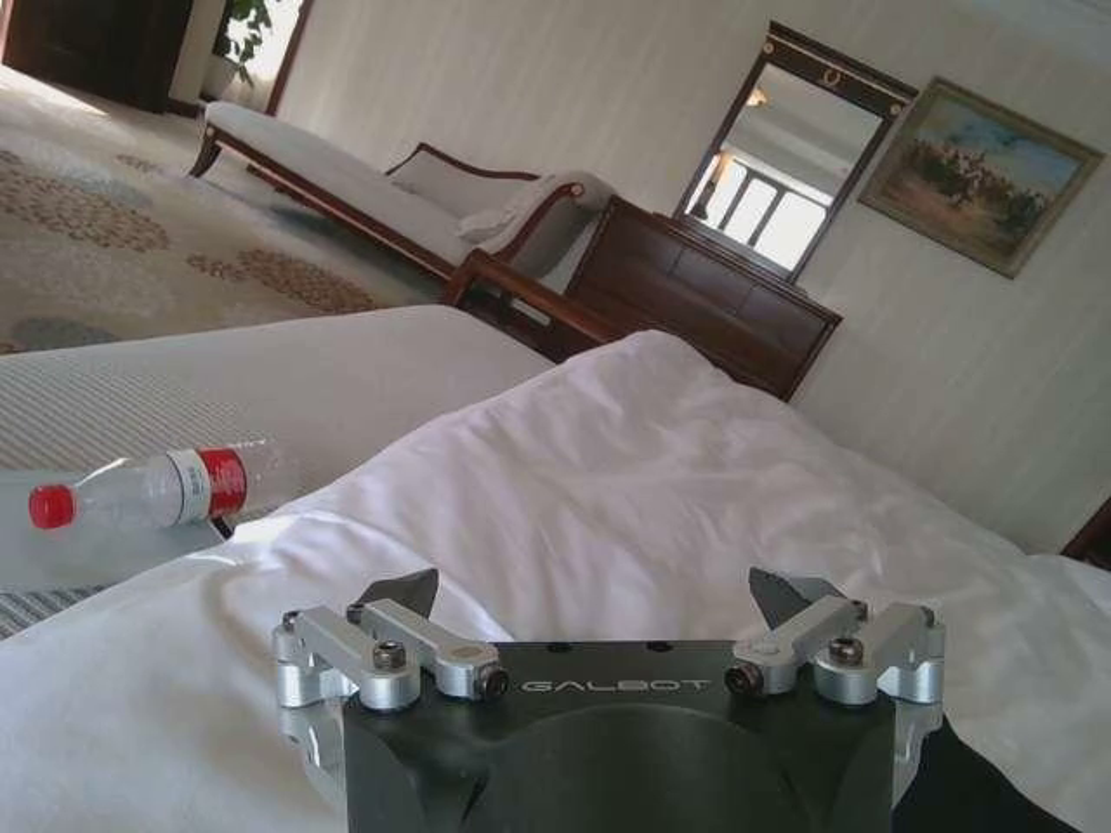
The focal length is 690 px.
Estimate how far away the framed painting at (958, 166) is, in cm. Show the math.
Physical size ≈ 80.7 cm
Endpoints: (897, 135), (1058, 218)
Apparent size = sqrt((1058 - 897)^2 + (218 - 135)^2) = 181 px
Depth = focal length * physical size / apparent size = 690 * 80.7 / 181 = 307.6 cm
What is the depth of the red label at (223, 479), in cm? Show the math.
Physical size ≈ 5.8 cm
Endpoints: (218, 448), (230, 513)
Apparent size = sqrt((230 - 218)^2 + (513 - 448)^2) = 66 px
Depth = focal length * physical size / apparent size = 690 * 5.8 / 66 = 60.6 cm
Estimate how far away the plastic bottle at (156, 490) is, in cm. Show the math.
Physical size ≈ 21.4 cm
Endpoints: (29, 510), (295, 470)
Apparent size = sqrt((295 - 29)^2 + (510 - 470)^2) = 269 px
Depth = focal length * physical size / apparent size = 690 * 21.4 / 269 = 54.9 cm
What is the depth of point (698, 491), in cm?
74.8
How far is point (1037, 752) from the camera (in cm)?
58.9
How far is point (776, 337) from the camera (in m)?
3.072
